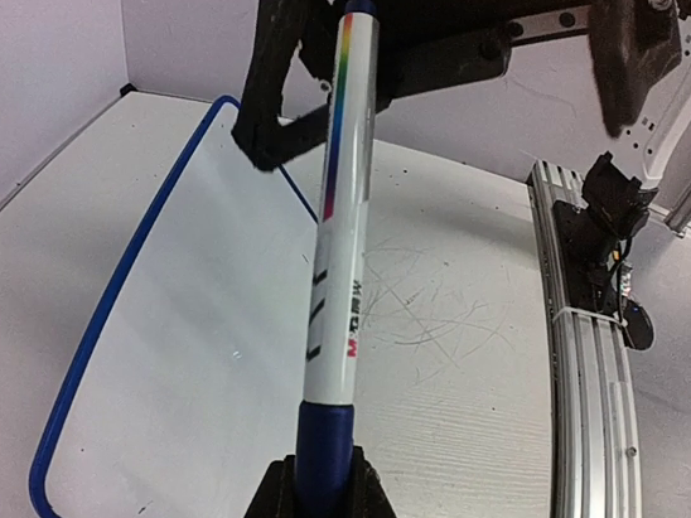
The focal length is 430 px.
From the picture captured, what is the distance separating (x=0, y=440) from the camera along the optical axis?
0.882 feet

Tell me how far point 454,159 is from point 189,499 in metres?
0.628

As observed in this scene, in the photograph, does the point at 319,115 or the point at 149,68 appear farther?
the point at 149,68

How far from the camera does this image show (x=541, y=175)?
0.625 metres

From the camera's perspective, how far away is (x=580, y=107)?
565 mm

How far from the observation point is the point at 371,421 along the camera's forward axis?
1.157 feet

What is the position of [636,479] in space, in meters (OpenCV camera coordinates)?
(0.291, 0.217, 0.321)

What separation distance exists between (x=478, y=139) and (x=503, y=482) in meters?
0.501

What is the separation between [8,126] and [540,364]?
733 mm

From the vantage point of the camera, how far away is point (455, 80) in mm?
141

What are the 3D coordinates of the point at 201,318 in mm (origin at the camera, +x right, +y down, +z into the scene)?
(-79, 33, 225)

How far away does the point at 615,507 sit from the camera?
30.3 centimetres

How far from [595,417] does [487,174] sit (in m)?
0.396

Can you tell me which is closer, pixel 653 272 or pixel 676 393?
pixel 676 393

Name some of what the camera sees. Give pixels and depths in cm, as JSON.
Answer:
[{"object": "white marker", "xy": [341, 214], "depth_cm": 8.5}]

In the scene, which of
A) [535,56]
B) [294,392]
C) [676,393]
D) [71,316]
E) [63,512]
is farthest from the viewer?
[535,56]

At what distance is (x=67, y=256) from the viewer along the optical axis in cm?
41.4

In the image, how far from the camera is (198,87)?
0.689m
